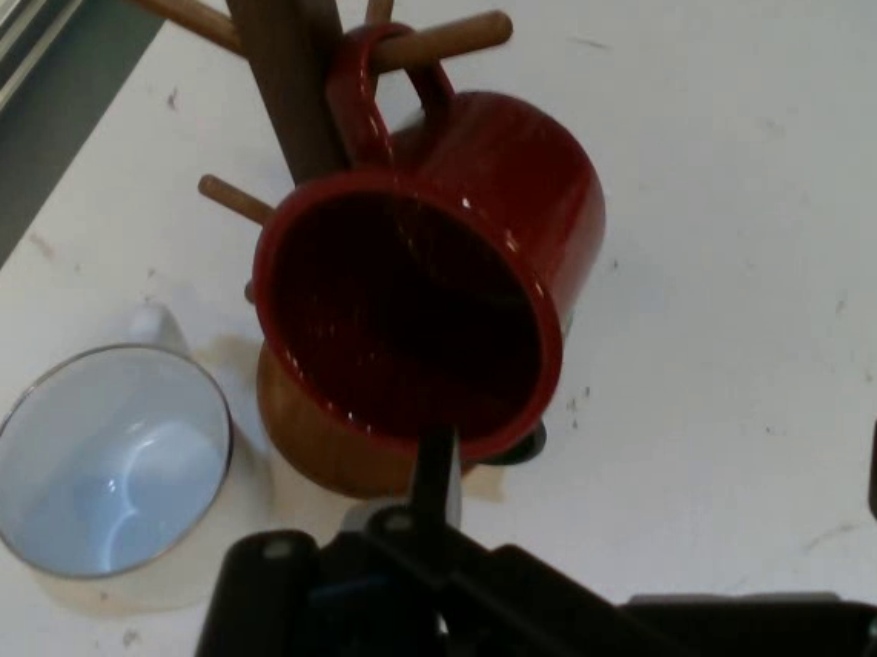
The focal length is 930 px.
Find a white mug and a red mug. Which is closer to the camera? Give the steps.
White mug: at (131, 476), depth ≈ 50.8 cm
Red mug: at (421, 274), depth ≈ 35.9 cm
Comparison: 35.9 < 50.8
Closer to the camera: red mug
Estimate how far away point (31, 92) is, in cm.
72.7
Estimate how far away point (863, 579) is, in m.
0.467
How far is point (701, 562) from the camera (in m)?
0.474
